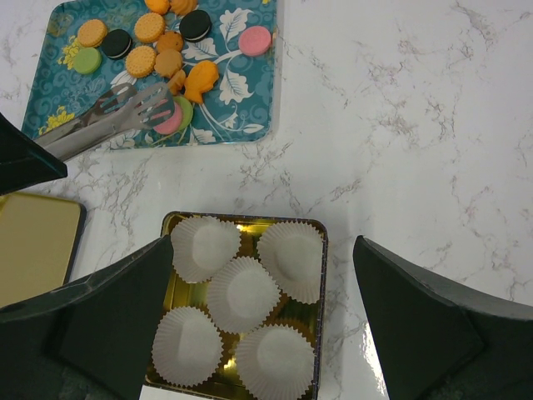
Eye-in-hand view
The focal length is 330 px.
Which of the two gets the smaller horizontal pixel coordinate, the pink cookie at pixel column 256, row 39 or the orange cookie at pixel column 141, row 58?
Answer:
the orange cookie
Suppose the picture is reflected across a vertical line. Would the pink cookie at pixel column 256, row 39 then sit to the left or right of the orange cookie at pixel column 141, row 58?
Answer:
left
